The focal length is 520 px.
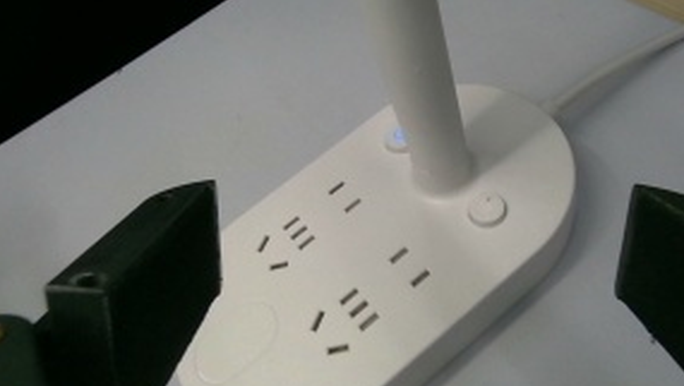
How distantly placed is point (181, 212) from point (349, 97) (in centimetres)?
22.2

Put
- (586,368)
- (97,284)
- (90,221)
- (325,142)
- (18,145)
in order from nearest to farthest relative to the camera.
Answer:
(97,284) → (586,368) → (325,142) → (90,221) → (18,145)

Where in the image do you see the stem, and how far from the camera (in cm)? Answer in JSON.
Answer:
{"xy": [399, 15], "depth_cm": 13.9}

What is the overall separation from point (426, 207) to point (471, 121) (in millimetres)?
46

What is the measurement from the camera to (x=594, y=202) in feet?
0.71

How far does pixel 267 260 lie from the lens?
217 mm

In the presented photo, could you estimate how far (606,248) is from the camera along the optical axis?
0.21m

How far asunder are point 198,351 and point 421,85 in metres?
0.13

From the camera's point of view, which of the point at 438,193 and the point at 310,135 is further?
the point at 310,135

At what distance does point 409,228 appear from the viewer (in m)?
0.20

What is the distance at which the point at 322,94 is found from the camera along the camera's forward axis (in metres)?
0.31

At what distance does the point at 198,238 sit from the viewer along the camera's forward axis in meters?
0.09

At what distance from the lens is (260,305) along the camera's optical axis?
206mm

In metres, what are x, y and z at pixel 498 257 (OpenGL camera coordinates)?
(0.056, -0.023, -0.186)

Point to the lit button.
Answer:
[399, 137]

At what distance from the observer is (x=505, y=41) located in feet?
0.93

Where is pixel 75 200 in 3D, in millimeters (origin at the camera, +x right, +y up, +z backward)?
(-161, -4, -323)

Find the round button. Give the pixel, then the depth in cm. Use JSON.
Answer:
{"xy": [486, 209], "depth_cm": 19.6}

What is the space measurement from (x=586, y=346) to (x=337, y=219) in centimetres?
10.6
